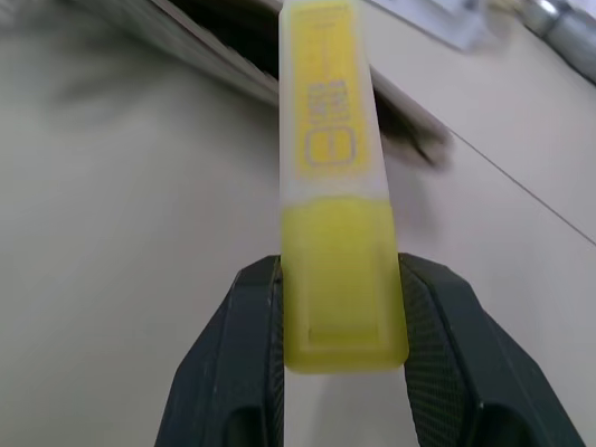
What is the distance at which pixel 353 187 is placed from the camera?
0.331ft

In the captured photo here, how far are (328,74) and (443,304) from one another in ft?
0.25

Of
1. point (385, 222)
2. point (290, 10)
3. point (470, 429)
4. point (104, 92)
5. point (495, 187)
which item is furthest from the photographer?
point (495, 187)

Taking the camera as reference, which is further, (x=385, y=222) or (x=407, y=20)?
(x=407, y=20)

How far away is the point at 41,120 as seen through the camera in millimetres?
176

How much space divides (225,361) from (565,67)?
496 mm

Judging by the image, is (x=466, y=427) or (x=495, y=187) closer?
(x=466, y=427)

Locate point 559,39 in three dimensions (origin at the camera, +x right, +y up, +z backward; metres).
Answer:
(0.259, 0.182, -0.438)

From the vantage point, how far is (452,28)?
36.1 cm

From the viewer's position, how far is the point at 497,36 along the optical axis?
419mm

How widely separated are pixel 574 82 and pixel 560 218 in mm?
213

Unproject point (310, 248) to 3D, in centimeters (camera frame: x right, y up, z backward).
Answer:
(0.3, -0.5, -9.3)

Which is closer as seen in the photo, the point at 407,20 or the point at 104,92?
the point at 104,92

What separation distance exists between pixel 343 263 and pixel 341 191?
0.02 m

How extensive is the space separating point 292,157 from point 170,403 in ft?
0.21

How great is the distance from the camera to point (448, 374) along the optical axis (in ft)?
0.21

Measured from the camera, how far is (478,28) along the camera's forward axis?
0.36 meters

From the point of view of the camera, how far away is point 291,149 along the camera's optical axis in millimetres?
110

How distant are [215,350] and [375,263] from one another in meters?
0.04

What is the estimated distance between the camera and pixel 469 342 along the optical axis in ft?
0.21

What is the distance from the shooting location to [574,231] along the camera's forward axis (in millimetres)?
287

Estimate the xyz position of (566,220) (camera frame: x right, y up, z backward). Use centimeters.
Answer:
(17.7, 0.2, -29.0)

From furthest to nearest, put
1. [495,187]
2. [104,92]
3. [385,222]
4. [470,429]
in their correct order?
[495,187]
[104,92]
[385,222]
[470,429]
